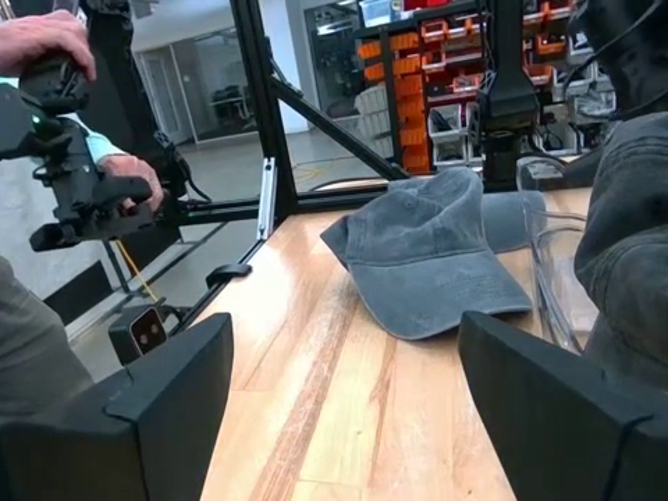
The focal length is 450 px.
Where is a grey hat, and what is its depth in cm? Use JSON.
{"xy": [429, 273], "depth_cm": 41.4}
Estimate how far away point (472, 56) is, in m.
2.244
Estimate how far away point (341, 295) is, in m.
0.505
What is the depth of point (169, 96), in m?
4.681
